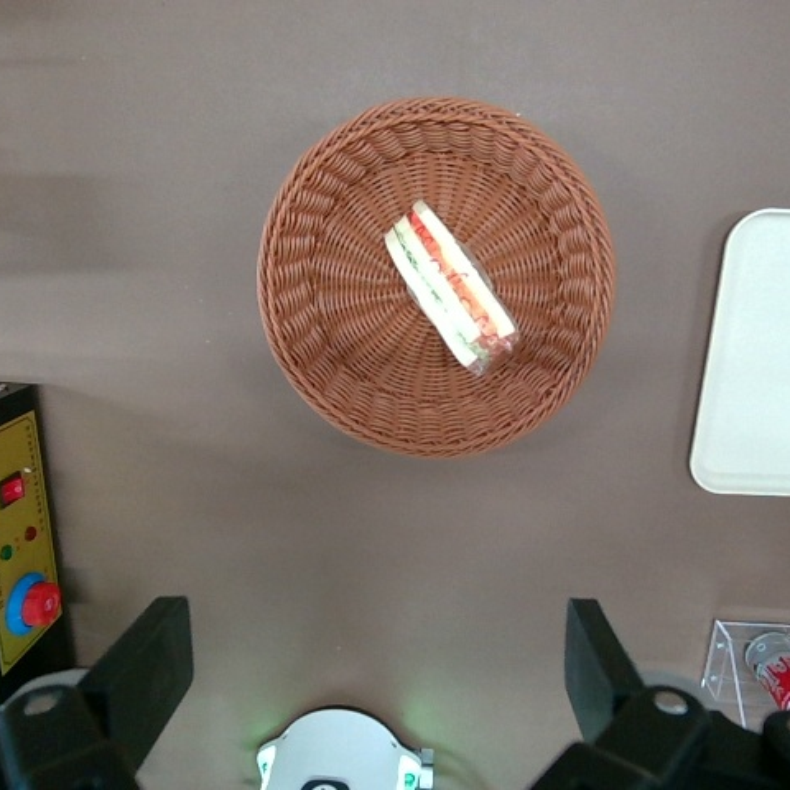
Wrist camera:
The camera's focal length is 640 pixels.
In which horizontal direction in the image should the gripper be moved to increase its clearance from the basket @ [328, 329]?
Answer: Right.
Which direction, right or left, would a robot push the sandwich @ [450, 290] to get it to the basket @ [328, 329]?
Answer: Left.
